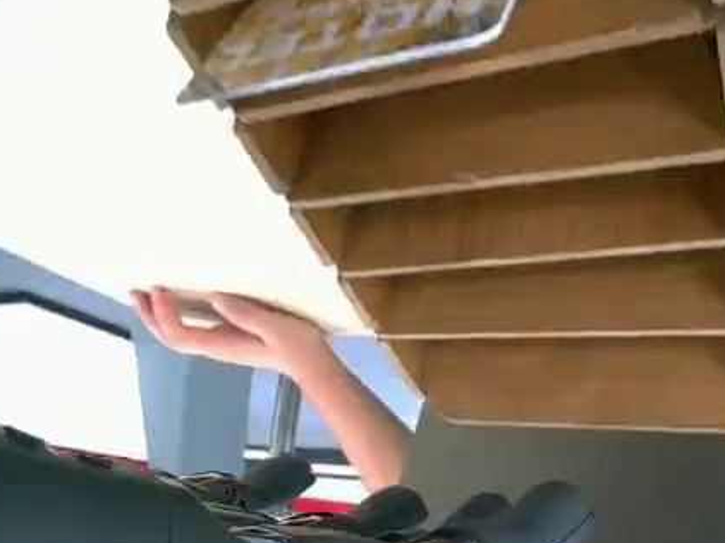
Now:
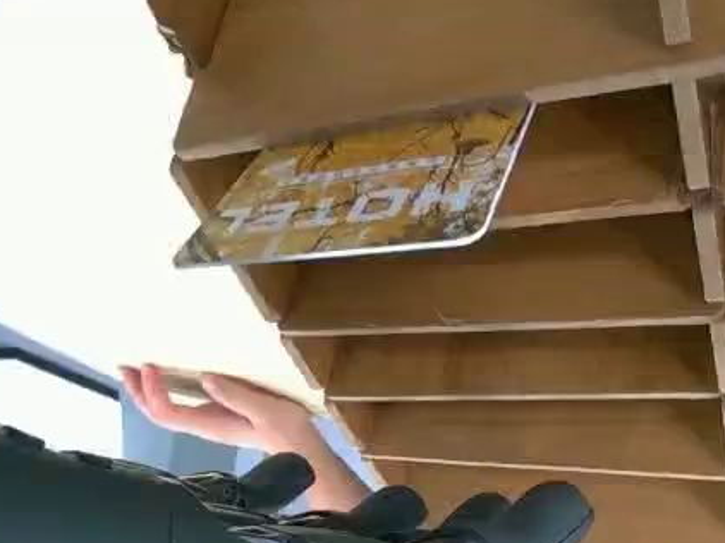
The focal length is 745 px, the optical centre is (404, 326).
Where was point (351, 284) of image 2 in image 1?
[360, 150]
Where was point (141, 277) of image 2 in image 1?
[147, 191]
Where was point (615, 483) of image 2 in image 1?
[635, 346]
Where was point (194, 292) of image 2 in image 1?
[201, 205]
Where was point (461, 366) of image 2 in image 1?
[476, 231]
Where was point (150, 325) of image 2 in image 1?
[159, 244]
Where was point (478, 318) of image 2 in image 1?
[493, 171]
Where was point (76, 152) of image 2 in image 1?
[70, 50]
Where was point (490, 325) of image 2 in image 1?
[506, 177]
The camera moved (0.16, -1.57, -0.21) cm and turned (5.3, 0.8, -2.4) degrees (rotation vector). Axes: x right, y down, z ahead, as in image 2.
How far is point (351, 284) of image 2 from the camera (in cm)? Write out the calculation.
Match in image 1: (360, 150)
Lens distortion: small
Without the rotation = (360, 150) rotated by (-5.3, -0.8, 2.4) degrees = (356, 219)
Shift in y = 219 - 284 = -65 px
Pixels from centre = 219 - 326 = -107 px
Depth = (focal length * move down - pixels from centre * move ahead) / shift = (745 * (-1.57) - (-107) * (-0.21)) / (-65) = (-1169.65 - 22.47) / (-65) = -1192.12 / (-65) = 18.3 cm
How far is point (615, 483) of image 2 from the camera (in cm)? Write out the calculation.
Match in image 1: (635, 346)
Lens distortion: small
Without the rotation = (635, 346) rotated by (-5.3, -0.8, 2.4) degrees = (623, 425)
Shift in y = 425 - 483 = -58 px
Pixels from centre = 425 - 326 = 99 px
Depth = (focal length * move down - pixels from centre * move ahead) / shift = (745 * (-1.57) - 99 * (-0.21)) / (-58) = (-1169.65 - (-20.79)) / (-58) = -1148.86 / (-58) = 19.8 cm
